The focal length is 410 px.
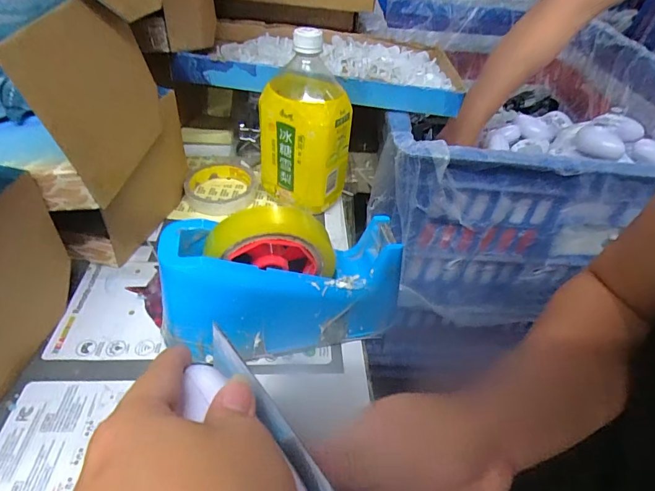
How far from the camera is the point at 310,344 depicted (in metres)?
0.36

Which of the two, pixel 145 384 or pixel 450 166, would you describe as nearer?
pixel 145 384

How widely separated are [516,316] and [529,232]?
0.623ft

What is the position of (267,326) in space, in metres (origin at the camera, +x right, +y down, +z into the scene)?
(-0.050, 0.067, 0.336)

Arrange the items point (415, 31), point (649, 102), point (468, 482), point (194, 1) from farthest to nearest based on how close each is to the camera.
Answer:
point (415, 31) → point (649, 102) → point (194, 1) → point (468, 482)

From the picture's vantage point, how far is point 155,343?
0.36 m

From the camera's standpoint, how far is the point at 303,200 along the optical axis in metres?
0.49

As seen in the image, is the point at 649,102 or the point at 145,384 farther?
the point at 649,102

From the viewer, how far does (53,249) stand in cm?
35.7

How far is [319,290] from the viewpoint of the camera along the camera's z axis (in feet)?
1.08

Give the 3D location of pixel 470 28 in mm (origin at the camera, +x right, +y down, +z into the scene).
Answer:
(390, -595, 1118)

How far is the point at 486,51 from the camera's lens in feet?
3.85

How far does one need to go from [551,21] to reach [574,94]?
55.9 cm

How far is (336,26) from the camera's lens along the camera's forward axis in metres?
0.65

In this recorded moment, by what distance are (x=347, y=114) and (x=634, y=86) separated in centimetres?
82.2

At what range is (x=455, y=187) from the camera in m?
0.50

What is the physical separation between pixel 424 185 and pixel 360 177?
131 mm

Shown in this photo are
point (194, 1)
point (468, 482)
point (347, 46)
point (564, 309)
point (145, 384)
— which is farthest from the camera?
point (347, 46)

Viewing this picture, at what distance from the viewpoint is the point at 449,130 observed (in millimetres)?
689

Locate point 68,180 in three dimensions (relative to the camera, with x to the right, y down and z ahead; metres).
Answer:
(-0.206, -0.051, 0.325)

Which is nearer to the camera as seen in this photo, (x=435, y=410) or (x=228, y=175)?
(x=435, y=410)

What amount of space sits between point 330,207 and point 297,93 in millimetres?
144

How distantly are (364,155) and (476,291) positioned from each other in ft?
0.90
